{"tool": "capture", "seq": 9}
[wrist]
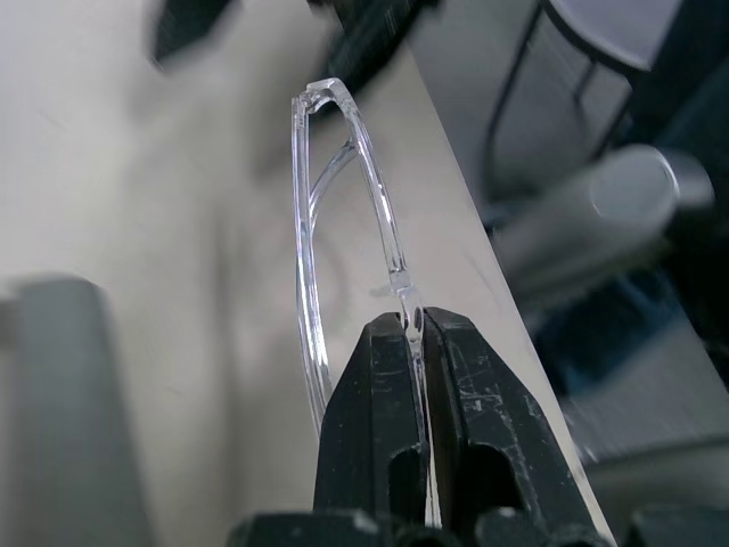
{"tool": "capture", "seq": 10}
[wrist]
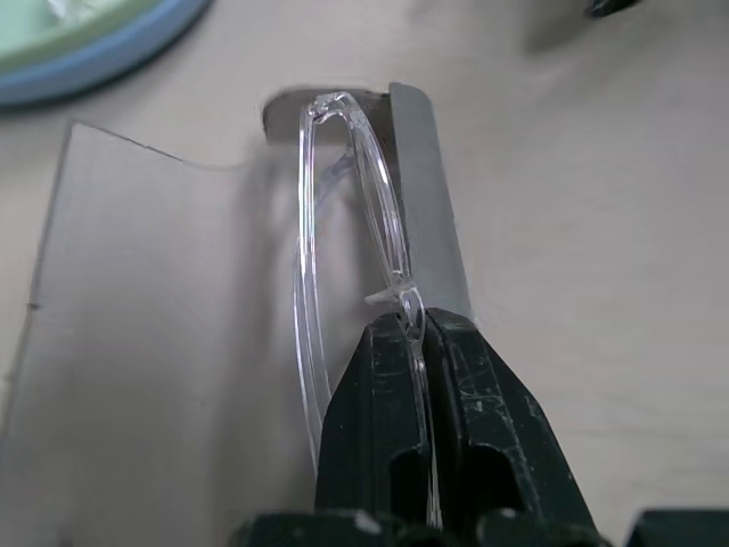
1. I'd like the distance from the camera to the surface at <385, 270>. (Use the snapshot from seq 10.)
11.3 cm.
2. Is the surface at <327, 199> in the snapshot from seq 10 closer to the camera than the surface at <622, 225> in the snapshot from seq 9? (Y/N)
Y.
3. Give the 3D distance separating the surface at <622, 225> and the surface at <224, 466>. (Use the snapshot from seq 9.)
34.2 cm.
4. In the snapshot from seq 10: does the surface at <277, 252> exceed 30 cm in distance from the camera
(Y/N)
N.
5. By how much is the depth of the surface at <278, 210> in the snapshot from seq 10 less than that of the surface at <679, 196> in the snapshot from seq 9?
16.8 cm.
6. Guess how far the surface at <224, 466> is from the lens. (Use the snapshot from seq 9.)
13.1 cm.
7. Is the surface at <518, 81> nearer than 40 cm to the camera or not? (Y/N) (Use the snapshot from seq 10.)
Y.
